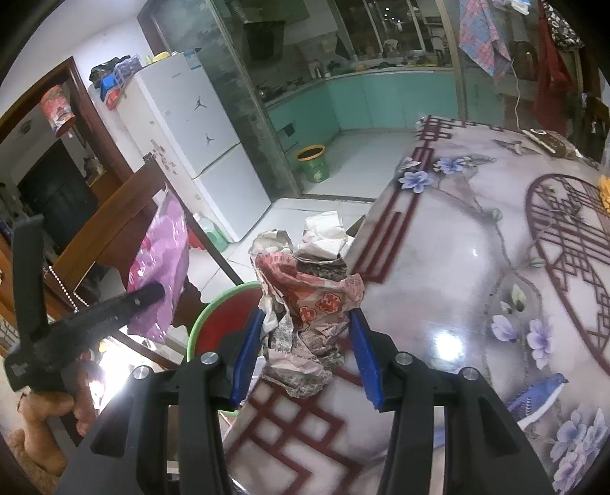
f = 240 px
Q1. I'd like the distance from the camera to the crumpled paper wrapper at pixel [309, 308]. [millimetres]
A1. The camera is separated from the crumpled paper wrapper at pixel [309, 308] by 100 millimetres.

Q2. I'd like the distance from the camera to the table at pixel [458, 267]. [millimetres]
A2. The camera is separated from the table at pixel [458, 267] by 223 millimetres.

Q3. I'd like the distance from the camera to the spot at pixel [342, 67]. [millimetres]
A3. The camera is separated from the spot at pixel [342, 67] by 2174 millimetres.

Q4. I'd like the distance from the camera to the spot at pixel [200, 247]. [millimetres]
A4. The camera is separated from the spot at pixel [200, 247] by 1821 millimetres.

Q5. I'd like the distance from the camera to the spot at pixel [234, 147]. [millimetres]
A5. The camera is separated from the spot at pixel [234, 147] by 1484 millimetres.

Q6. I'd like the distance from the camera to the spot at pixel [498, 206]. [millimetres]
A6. The camera is separated from the spot at pixel [498, 206] by 252 millimetres.

